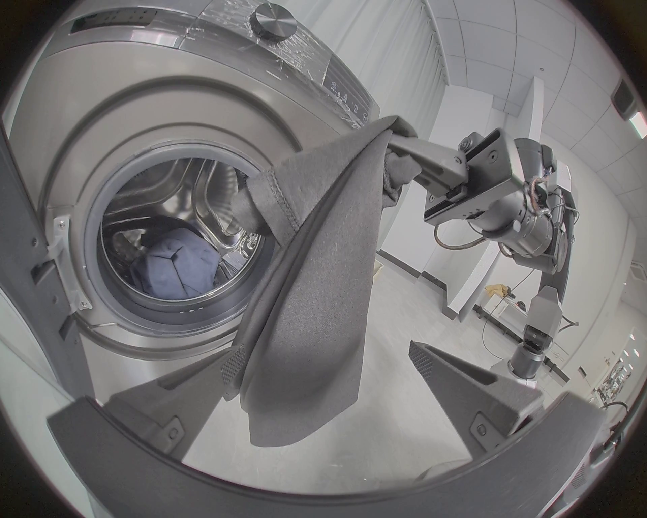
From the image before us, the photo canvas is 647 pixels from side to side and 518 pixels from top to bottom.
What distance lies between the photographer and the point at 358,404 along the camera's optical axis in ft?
1.726

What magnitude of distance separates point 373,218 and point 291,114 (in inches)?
8.23

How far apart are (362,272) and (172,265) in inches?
18.50

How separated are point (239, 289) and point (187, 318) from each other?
0.126m

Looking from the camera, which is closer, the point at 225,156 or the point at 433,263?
the point at 225,156

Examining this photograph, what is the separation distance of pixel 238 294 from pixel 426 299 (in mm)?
1932

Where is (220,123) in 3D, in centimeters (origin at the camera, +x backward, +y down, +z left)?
(-15.8, -16.0, 12.2)

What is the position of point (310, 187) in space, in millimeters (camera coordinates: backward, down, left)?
(-108, -45, 9)

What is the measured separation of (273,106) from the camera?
0.178 metres

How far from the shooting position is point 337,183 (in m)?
0.109

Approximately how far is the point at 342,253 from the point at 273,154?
0.682 ft

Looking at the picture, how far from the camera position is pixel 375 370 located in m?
0.703

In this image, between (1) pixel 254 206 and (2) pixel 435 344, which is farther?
(2) pixel 435 344

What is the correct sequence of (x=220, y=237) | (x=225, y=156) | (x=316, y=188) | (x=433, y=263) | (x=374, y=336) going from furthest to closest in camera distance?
1. (x=433, y=263)
2. (x=374, y=336)
3. (x=220, y=237)
4. (x=225, y=156)
5. (x=316, y=188)

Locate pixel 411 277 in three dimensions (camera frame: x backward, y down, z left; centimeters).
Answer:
(-218.9, 26.4, -117.9)

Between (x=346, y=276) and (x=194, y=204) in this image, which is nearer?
(x=346, y=276)

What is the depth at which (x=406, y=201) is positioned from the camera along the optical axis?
2.238 metres

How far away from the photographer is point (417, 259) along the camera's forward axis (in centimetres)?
226.8

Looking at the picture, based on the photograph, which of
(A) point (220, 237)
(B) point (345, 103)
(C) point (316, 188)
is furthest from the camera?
(A) point (220, 237)

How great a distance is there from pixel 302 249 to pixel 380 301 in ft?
4.343

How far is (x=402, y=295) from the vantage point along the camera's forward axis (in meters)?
1.560

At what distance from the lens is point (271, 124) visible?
0.198m

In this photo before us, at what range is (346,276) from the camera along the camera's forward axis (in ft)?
0.382
